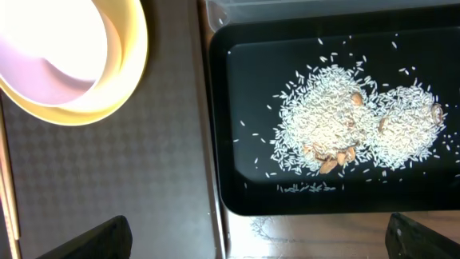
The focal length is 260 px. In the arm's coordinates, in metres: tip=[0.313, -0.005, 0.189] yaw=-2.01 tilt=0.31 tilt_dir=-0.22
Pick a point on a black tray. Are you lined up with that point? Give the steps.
Black tray: pixel (455, 34)
Going straight down, the gripper lands at: (266, 151)
Error right in the picture: about 0.189 m
Error up in the picture: about 0.124 m
Picture right, in the arm's axes = (cos(yaw), sin(yaw)) = (cos(-2.01), sin(-2.01)) = (-0.425, -0.905)
Picture up, in the arm's axes = (-sin(yaw), cos(yaw)) = (0.905, -0.425)
Move = error right * picture right + error up * picture up = 0.189 * (-0.425, -0.905) + 0.124 * (0.905, -0.425) = (0.032, -0.224) m
Goal = tip + move = (0.313, -0.005) + (0.032, -0.224) = (0.345, -0.229) m
Distance to move = sqrt(0.032^2 + (-0.224)^2) = 0.226 m
Lined up (within 0.02 m)? 0.226 >= 0.02, so no
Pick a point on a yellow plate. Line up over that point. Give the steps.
Yellow plate: pixel (123, 11)
Going straight down, the gripper lands at: (266, 151)
Error right in the picture: about -0.153 m
Error up in the picture: about 0.149 m
Picture right, in the arm's axes = (cos(yaw), sin(yaw)) = (cos(-2.01), sin(-2.01)) = (-0.425, -0.905)
Picture up, in the arm's axes = (-sin(yaw), cos(yaw)) = (0.905, -0.425)
Move = error right * picture right + error up * picture up = -0.153 * (-0.425, -0.905) + 0.149 * (0.905, -0.425) = (0.200, 0.075) m
Goal = tip + move = (0.313, -0.005) + (0.200, 0.075) = (0.513, 0.070) m
Distance to move = sqrt(0.200^2 + 0.075^2) = 0.214 m
Lined up already (within 0.02 m)? 0.214 >= 0.02, so no
